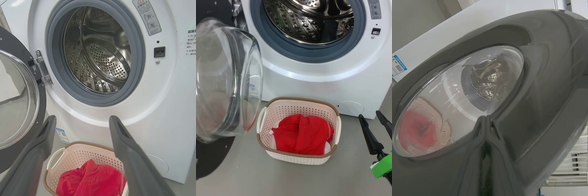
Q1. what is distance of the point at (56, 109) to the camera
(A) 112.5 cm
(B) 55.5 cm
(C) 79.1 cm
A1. B

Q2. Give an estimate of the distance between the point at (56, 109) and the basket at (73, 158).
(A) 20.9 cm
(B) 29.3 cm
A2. A

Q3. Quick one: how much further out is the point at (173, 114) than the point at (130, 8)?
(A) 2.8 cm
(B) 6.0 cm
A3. B

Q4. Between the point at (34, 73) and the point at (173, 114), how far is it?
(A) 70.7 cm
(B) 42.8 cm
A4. B

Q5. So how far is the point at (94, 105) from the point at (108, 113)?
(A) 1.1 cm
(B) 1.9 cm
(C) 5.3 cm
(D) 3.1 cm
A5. C

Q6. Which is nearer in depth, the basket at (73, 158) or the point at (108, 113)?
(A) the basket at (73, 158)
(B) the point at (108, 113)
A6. B

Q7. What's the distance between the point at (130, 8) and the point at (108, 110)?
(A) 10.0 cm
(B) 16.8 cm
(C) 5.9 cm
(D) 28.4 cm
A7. D

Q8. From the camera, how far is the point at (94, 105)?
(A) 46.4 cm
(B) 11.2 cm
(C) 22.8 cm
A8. A

